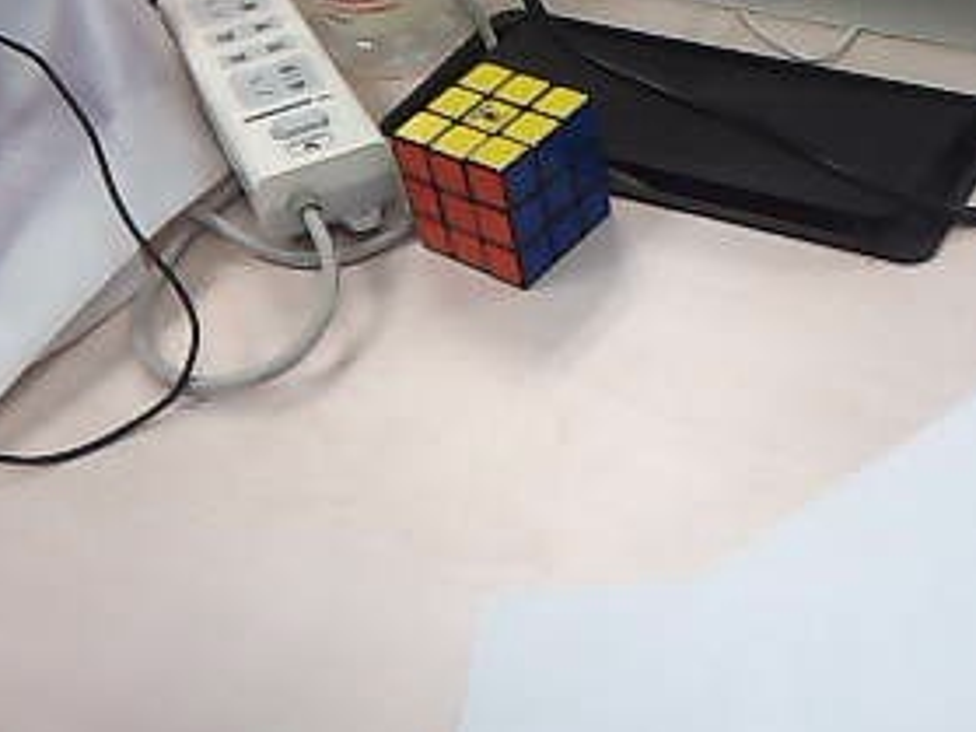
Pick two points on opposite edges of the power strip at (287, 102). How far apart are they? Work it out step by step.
Actual span ≈ 5.6 cm
Edges: (220, 134), (340, 78)
Apparent span = sqrt((340 - 220)^2 + (134 - 78)^2) = 132 px
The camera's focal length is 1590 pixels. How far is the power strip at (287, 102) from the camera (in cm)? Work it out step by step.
Distance from the camera = focal length * actual span / apparent span = 1590 * 5.6 / 132 = 67.5 cm
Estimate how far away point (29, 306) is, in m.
0.611
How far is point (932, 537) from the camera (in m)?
0.511
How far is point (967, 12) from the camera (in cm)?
71.3
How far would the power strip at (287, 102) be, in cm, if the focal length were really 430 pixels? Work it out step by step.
Distance from the camera = focal length * actual span / apparent span = 430 * 5.6 / 132 = 18.2 cm
